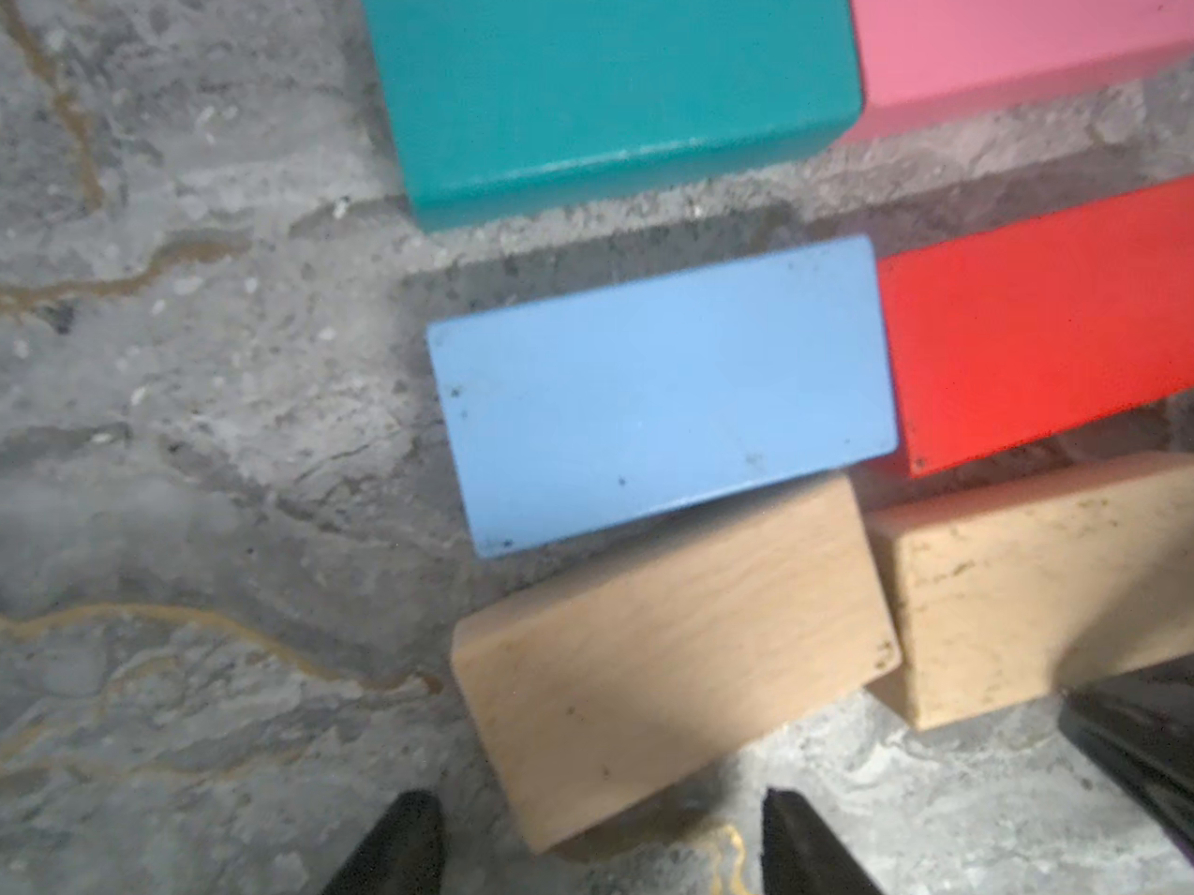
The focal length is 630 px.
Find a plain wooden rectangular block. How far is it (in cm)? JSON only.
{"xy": [646, 662], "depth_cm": 8.5}
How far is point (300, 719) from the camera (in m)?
0.093
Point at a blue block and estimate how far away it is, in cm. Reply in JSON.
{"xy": [633, 400], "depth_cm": 8.1}
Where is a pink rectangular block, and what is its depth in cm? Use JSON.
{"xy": [989, 25], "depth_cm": 8.4}
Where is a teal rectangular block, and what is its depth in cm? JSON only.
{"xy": [583, 72], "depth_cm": 7.6}
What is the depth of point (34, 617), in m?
0.085
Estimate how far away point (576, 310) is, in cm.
7.9
